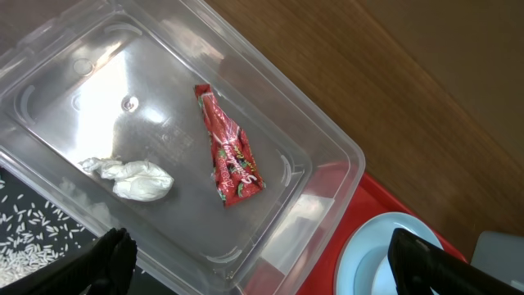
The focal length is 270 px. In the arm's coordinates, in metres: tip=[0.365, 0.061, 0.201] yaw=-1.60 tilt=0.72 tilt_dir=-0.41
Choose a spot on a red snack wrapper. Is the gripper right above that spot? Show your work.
Red snack wrapper: pixel (239, 179)
Where the gripper would land: (201, 216)
Gap right in the image ≈ 0.038 m
Gap up in the image ≈ 0.039 m
Image right, in the arm's axes = (cos(yaw), sin(yaw)) = (cos(-1.60), sin(-1.60)) = (-0.029, -1.000)
Image up, in the arm's axes = (-sin(yaw), cos(yaw)) = (1.000, -0.029)
Move = gap right × image right + gap up × image up = 0.038 × (-0.029, -1.000) + 0.039 × (1.000, -0.029) = (0.038, -0.039) m
Goal = tip + move = (0.365, 0.061) + (0.038, -0.039) = (0.403, 0.022) m
Distance to move = √(0.038² + (-0.039)²) = 0.054 m
Lined up (within 0.02 m)? 0.054 ≥ 0.02, so no
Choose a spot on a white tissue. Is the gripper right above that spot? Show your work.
White tissue: pixel (142, 181)
Where the gripper would land: (201, 216)
Gap right in the image ≈ -0.059 m
Gap up in the image ≈ 0.032 m
Image right, in the arm's axes = (cos(yaw), sin(yaw)) = (cos(-1.60), sin(-1.60)) = (-0.029, -1.000)
Image up, in the arm's axes = (-sin(yaw), cos(yaw)) = (1.000, -0.029)
Move = gap right × image right + gap up × image up = -0.059 × (-0.029, -1.000) + 0.032 × (1.000, -0.029) = (0.034, 0.058) m
Goal = tip + move = (0.365, 0.061) + (0.034, 0.058) = (0.399, 0.119) m
Distance to move = √(0.034² + 0.058²) = 0.067 m
Lined up (within 0.02 m)? 0.067 ≥ 0.02, so no
